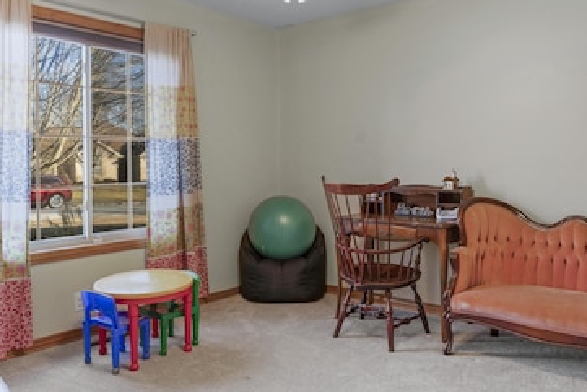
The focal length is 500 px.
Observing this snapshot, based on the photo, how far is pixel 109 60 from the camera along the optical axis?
3838 millimetres

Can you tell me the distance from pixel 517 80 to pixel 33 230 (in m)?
3.64

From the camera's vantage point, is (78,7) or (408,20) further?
(408,20)

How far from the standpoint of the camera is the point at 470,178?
393 centimetres

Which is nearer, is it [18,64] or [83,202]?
[18,64]

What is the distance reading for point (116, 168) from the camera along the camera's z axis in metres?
3.92

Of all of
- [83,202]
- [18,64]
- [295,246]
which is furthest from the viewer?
[295,246]

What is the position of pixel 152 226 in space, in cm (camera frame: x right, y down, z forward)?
(-111, 23, 394)

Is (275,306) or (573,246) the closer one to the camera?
(573,246)

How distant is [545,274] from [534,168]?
766mm

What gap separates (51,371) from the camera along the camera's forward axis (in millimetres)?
3059

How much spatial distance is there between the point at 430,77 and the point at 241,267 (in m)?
2.37

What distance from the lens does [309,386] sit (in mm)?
2810

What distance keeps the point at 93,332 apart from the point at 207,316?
864 mm

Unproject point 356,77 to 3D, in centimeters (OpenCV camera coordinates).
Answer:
(59, -110, 451)

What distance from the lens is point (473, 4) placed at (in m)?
3.80

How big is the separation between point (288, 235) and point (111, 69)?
78.2 inches

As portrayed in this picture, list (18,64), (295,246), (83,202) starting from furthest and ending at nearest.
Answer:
(295,246), (83,202), (18,64)

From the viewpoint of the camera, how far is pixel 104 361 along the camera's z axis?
10.5ft

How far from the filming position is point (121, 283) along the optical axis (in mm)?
3226

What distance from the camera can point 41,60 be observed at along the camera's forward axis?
3494mm

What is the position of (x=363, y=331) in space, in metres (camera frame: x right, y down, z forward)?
(0.52, 0.98, 3.72)

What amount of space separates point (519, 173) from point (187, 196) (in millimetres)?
2596
